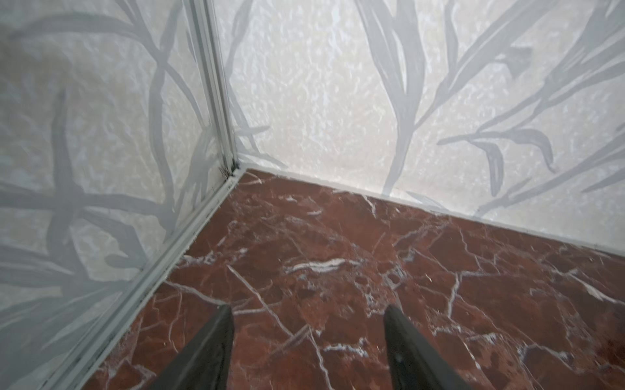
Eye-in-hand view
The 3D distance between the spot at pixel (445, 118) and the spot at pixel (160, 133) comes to 19.5 inches.
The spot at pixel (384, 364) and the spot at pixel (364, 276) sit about 4.3 inches from each other.
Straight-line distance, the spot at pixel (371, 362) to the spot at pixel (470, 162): 15.1 inches.
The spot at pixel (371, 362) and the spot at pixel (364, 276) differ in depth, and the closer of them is the spot at pixel (371, 362).
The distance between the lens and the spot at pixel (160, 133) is 14.4 inches.
